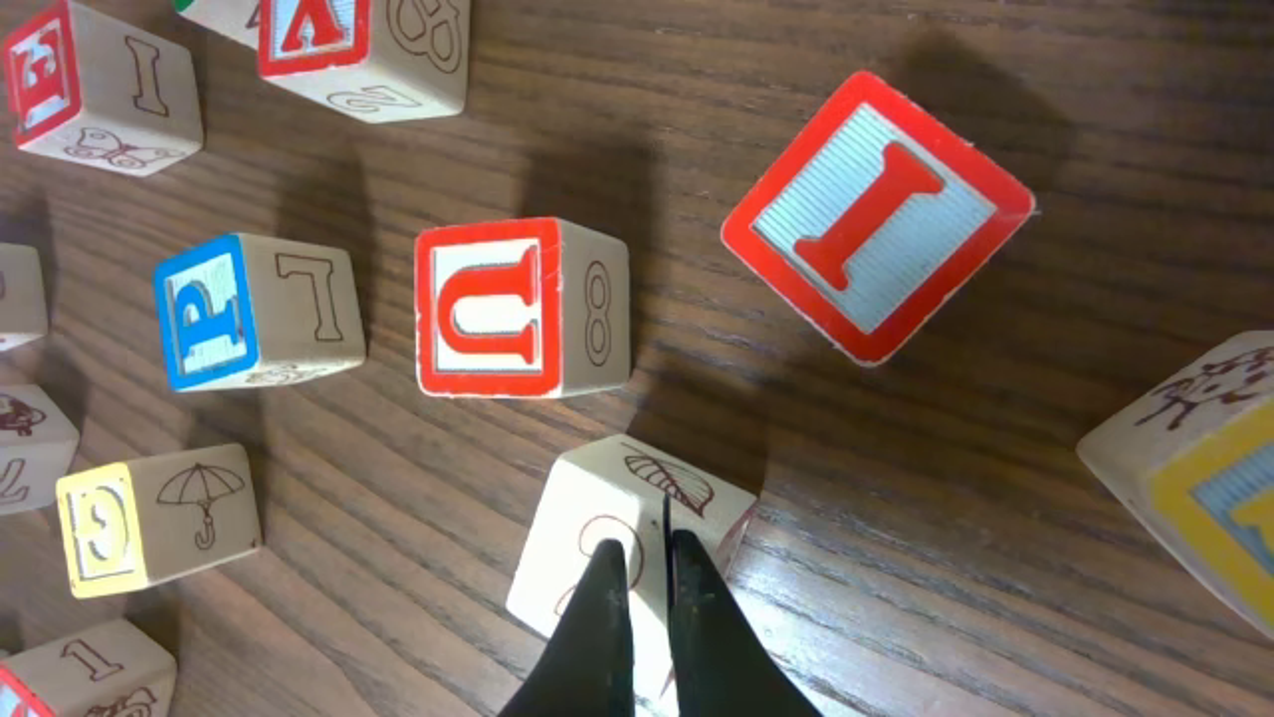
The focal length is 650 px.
(1) Thinking about the red-lettered cube at pixel (520, 279), would the white cube at pixel (36, 431) need to go farther away from the camera or closer to the camera to end up in the same spot?
1: closer
2: farther
Solution: 1
(2) Check this for me: is the red-lettered cube at pixel (520, 279) wider than 0.072 meters?
1: Yes
2: No
Solution: 2
(3) with the yellow cube at pixel (1179, 455) as reference, is the red-lettered cube at pixel (520, 279) up or down in the image
1: down
2: up
Solution: 2
(4) For the red-lettered cube at pixel (520, 279), the stationary target, which direction must the yellow cube at pixel (1179, 455) be moved horizontally in the image?
1: right
2: left
Solution: 2
(5) Moving the white cube at pixel (36, 431) toward the yellow cube at pixel (1179, 455): is that a move to the left or to the right in this view?
1: left
2: right
Solution: 2
